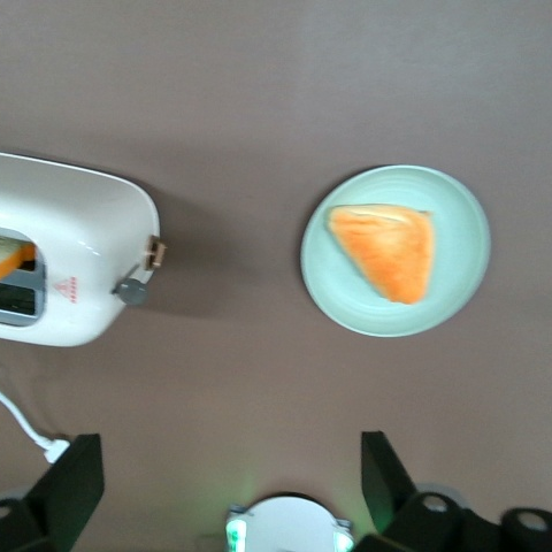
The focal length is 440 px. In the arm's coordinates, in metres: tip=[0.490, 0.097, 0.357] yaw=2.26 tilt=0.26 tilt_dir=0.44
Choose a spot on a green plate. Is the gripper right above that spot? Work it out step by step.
Green plate: pixel (460, 276)
Going straight down, the gripper lands at: (276, 202)
Offset right in the picture ~ 0.207 m
Offset up in the picture ~ -0.085 m
Picture right, in the arm's axes = (cos(yaw), sin(yaw)) = (cos(2.26), sin(2.26)) = (-0.636, 0.772)
Picture up, in the arm's axes = (-sin(yaw), cos(yaw)) = (-0.772, -0.636)
Move = offset right * picture right + offset up * picture up = 0.207 * (-0.636, 0.772) + (-0.085) * (-0.772, -0.636) = (-0.066, 0.214) m
Goal = tip + move = (0.490, 0.097) + (-0.066, 0.214) = (0.424, 0.311) m
Length of the move = sqrt((-0.066)**2 + 0.214**2) = 0.224 m
Lined up (within 0.02 m)? 0.224 >= 0.02, so no
